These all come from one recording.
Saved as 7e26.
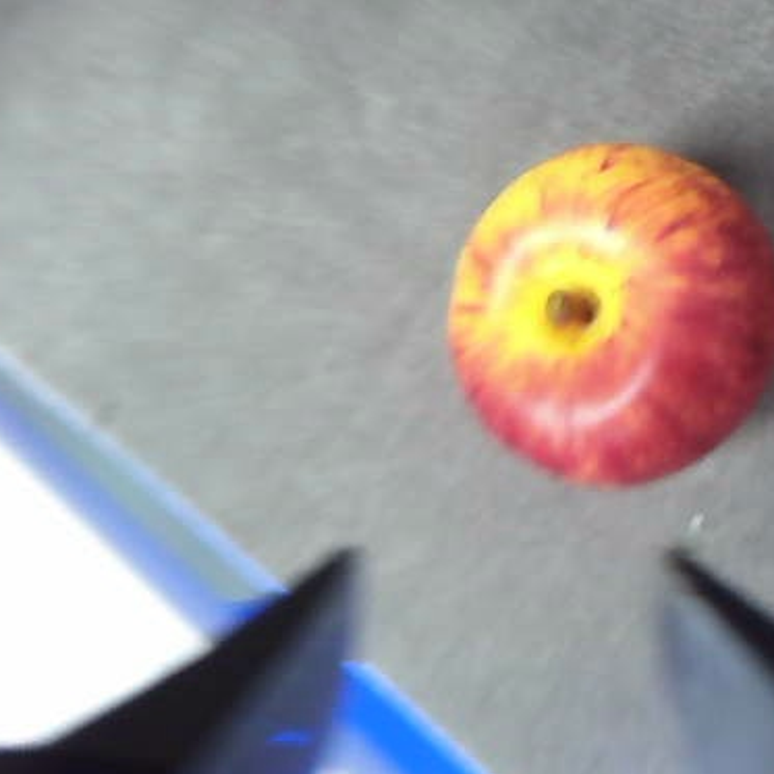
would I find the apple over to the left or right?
right
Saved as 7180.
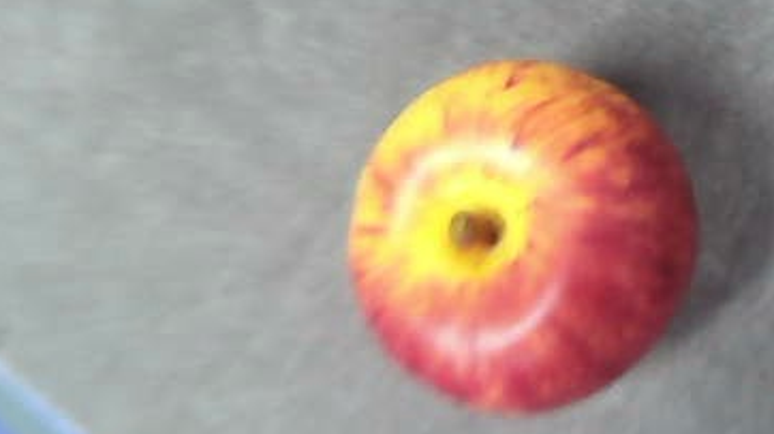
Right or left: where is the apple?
right
